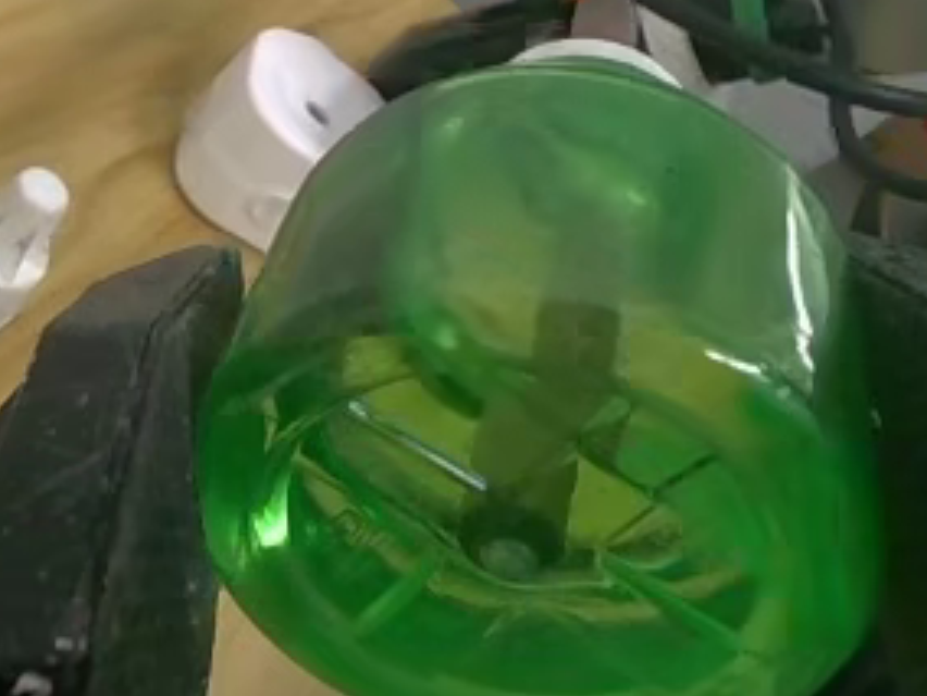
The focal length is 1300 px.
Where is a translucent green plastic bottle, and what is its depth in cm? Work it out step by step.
Location: (533, 393)
Endpoints: (200, 410), (866, 410)
Apparent size = 866 - 200 = 666 px
Actual size ~ 4.3 cm
Distance = focal length * actual size / apparent size = 1300 * 4.3 / 666 = 8.4 cm
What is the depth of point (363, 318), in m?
0.080
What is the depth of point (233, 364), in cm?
8.5
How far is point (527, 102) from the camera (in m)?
0.096
